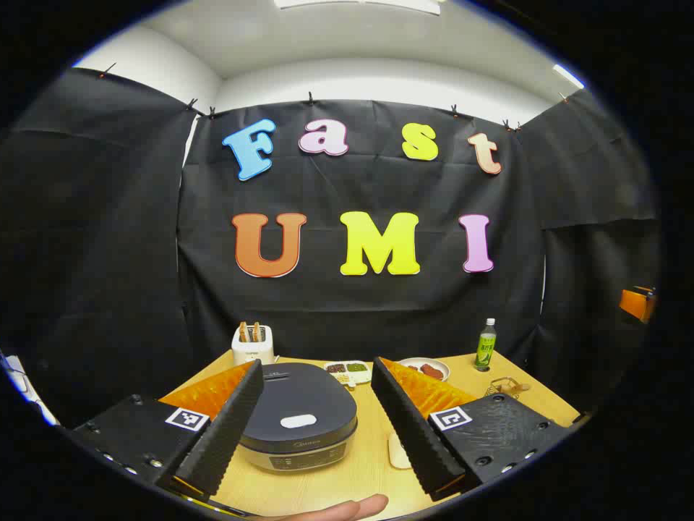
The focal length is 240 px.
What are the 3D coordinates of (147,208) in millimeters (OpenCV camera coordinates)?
(-783, -239, 636)

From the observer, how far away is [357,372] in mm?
674

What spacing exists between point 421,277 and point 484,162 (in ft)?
2.390

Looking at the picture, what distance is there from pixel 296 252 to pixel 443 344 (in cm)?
77.8

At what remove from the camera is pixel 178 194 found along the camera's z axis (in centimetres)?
81.1

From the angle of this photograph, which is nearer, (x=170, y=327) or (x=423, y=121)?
(x=170, y=327)

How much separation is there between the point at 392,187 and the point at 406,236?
9.67 inches

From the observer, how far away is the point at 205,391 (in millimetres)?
76

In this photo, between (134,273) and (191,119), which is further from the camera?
(191,119)

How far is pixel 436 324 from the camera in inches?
35.66

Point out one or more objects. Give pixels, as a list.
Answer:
- pale oval button (298, 421)

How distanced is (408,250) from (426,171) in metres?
0.428

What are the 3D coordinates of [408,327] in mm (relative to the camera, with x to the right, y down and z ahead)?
(260, 315, 906)

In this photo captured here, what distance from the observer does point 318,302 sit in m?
0.884

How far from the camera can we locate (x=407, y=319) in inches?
35.65

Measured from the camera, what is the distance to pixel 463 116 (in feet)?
2.999

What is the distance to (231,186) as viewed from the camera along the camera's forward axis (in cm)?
87.0

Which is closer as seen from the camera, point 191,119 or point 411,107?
point 191,119
